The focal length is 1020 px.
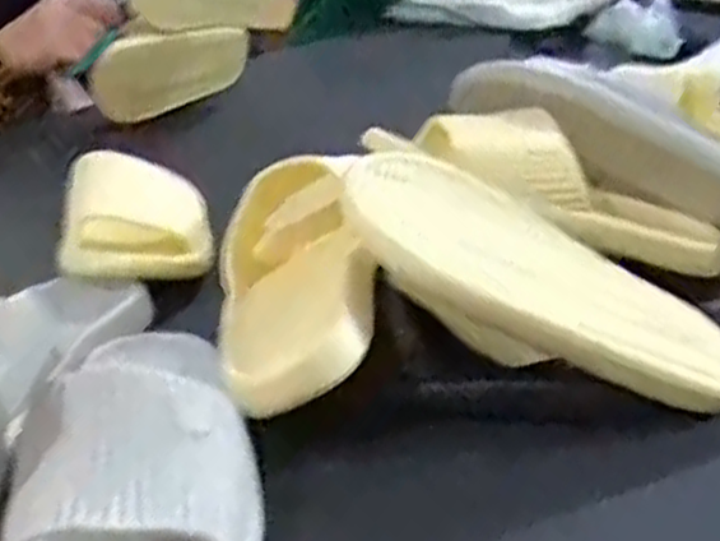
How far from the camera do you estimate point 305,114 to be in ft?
6.334

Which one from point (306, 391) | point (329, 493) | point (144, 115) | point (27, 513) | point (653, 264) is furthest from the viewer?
point (144, 115)

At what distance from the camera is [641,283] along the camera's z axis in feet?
1.966

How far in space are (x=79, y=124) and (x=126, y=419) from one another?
2.404ft

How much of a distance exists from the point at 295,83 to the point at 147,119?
0.726 meters

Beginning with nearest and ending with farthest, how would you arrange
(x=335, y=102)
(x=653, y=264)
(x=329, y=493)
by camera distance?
(x=653, y=264), (x=329, y=493), (x=335, y=102)

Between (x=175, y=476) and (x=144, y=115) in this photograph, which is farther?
(x=144, y=115)

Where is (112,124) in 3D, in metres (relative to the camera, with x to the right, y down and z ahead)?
(-0.279, -0.165, 1.159)

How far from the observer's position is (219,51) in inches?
48.00

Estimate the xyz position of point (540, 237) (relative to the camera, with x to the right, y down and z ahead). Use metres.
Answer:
(0.103, -0.019, 0.580)

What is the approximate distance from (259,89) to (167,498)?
1552mm

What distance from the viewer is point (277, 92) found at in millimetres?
1914

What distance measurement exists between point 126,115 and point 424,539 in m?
0.662

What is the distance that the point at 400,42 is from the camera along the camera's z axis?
176.0cm

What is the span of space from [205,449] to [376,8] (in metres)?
1.550

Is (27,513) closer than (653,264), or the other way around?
(27,513)

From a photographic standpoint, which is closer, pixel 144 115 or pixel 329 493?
pixel 329 493

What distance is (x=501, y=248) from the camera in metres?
0.549

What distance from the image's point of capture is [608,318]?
549 mm

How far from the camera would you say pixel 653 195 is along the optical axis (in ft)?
2.368

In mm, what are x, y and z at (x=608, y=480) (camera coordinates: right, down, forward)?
(164, 138, 670)

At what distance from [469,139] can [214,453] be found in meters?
0.281

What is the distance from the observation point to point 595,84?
68.6 centimetres
